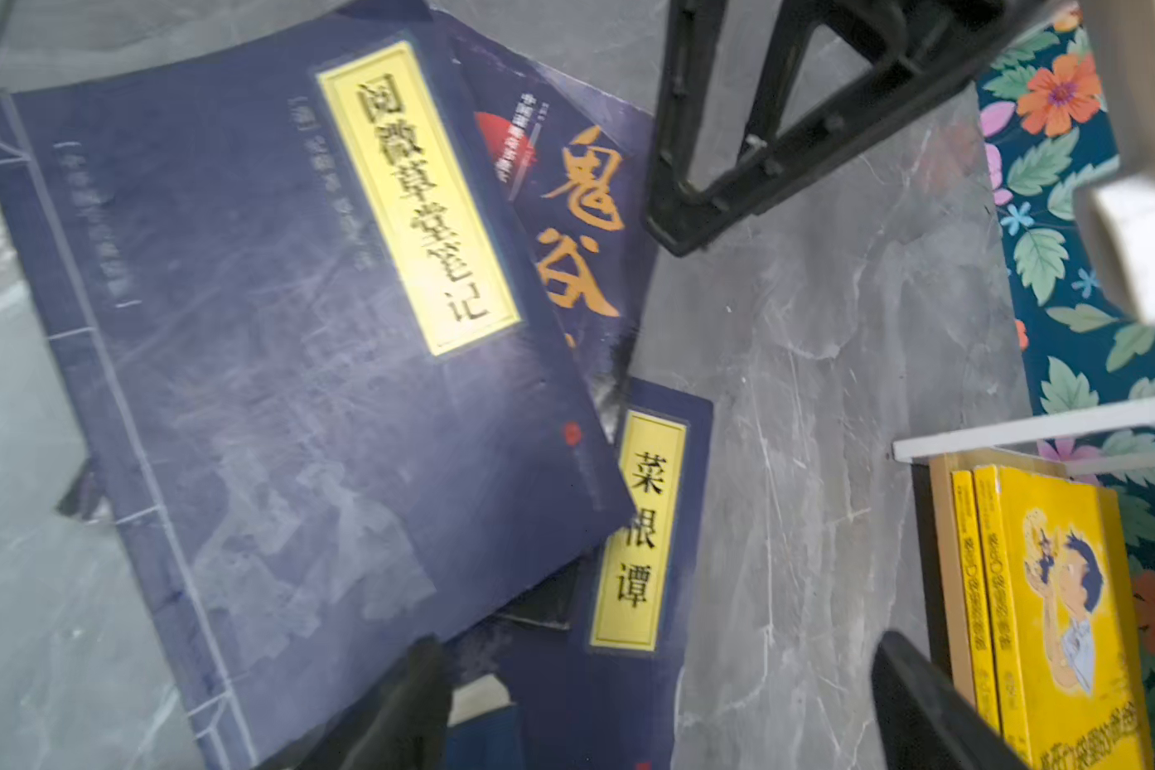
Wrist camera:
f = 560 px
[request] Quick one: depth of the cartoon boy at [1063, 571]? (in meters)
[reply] Approximately 0.356 meters.
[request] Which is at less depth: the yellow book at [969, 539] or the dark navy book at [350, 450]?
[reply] The dark navy book.
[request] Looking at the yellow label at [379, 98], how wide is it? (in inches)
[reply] Approximately 1.2 inches.
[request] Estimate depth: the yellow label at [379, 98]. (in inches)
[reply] Approximately 7.2 inches.
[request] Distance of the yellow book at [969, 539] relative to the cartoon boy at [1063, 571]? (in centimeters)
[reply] Approximately 7.1 centimeters.
